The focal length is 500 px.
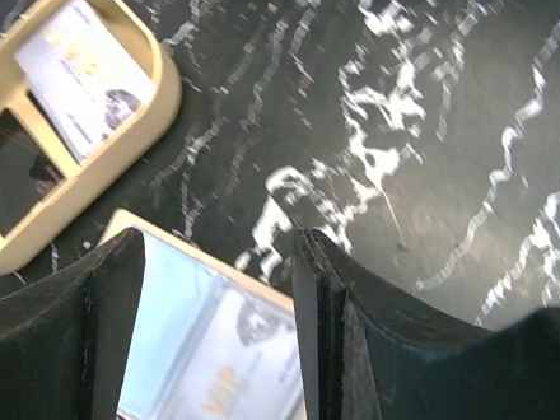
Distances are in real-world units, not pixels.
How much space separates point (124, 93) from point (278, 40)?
97 mm

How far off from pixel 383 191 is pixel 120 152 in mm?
147

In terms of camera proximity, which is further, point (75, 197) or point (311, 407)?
point (75, 197)

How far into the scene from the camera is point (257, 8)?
11.88 inches

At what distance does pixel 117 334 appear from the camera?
116mm

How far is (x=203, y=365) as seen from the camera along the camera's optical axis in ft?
0.893

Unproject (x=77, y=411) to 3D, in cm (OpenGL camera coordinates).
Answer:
(-3.5, -3.5, -8.5)

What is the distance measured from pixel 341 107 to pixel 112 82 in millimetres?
131

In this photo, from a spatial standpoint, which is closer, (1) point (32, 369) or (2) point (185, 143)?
(1) point (32, 369)

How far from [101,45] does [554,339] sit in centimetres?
28.7

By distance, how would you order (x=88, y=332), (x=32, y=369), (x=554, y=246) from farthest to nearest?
(x=554, y=246) > (x=88, y=332) > (x=32, y=369)

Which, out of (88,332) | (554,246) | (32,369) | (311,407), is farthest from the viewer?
(554,246)

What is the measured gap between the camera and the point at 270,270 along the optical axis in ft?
0.928

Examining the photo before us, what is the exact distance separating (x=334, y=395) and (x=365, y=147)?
0.201 meters

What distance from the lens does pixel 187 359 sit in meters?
0.275

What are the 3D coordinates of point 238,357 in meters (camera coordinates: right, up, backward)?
(-0.022, -0.078, -0.269)

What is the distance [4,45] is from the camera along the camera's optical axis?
0.280 meters

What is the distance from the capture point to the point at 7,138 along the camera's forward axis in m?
0.310

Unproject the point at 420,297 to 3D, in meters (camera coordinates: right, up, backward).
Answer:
(0.073, -0.045, -0.269)

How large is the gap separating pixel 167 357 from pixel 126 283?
0.166 m

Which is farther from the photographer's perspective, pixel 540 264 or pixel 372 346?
pixel 540 264

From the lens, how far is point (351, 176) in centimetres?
28.1

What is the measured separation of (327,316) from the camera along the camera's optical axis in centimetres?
10.1
